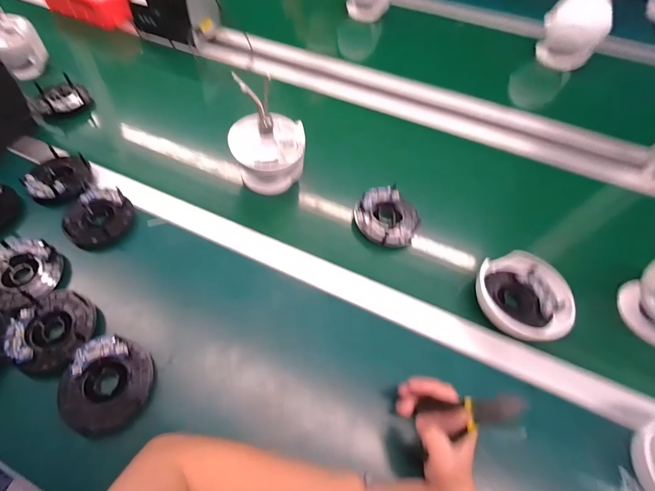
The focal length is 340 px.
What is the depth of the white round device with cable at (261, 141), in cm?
57.3
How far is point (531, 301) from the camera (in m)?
0.44
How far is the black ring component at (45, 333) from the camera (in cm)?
42.7
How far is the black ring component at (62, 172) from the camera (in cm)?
56.5
